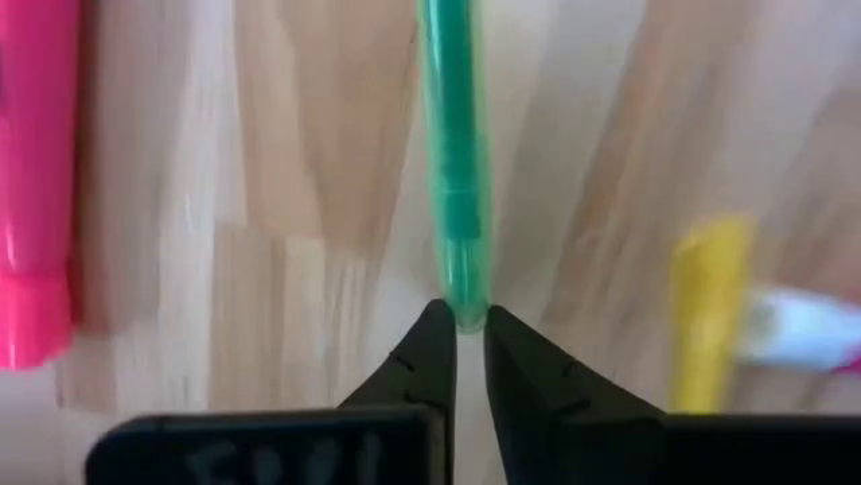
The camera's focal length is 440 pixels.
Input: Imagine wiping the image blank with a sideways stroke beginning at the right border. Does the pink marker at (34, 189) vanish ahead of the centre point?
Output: no
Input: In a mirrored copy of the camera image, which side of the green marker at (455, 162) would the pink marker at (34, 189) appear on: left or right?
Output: right
